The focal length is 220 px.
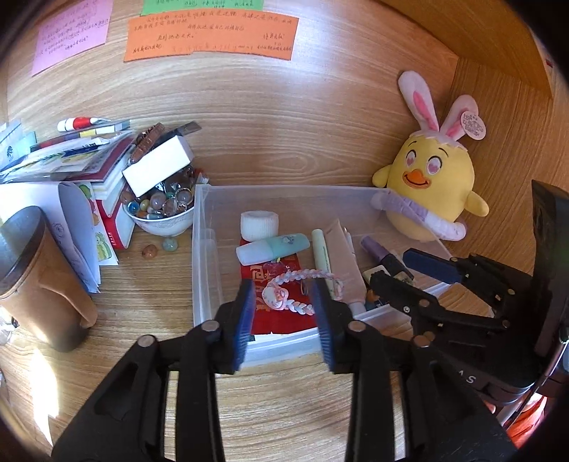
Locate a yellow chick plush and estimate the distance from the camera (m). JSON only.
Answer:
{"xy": [430, 185], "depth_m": 0.253}

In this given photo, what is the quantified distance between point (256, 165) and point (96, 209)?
0.724ft

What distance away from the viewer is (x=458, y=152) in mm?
231

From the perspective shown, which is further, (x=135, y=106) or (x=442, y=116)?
(x=442, y=116)

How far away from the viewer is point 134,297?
0.18 m

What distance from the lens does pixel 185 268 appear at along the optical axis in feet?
0.72

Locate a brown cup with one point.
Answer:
(39, 273)

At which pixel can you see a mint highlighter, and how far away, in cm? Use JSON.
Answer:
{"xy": [274, 246], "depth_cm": 19.7}

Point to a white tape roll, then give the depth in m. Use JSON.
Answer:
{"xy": [258, 221], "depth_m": 0.208}

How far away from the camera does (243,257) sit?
0.18 m

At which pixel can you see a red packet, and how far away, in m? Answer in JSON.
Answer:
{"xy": [277, 273], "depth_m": 0.181}

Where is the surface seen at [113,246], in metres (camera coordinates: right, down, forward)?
(-0.196, 0.019, 0.194)

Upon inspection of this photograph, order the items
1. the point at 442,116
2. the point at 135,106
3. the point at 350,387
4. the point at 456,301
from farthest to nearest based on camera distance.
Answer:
the point at 442,116 → the point at 456,301 → the point at 135,106 → the point at 350,387

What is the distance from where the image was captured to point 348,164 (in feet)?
1.14

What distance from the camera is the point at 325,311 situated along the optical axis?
91 mm

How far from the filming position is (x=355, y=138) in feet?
1.03

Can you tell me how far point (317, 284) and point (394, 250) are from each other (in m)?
0.21

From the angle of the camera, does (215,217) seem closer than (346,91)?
Yes

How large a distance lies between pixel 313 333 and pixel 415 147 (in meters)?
0.30

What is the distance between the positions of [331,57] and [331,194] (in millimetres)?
191

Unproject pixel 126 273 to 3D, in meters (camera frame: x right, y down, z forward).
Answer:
(-0.177, 0.049, 0.196)

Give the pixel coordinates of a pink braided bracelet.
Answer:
[301,275]

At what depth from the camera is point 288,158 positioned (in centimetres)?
31.1
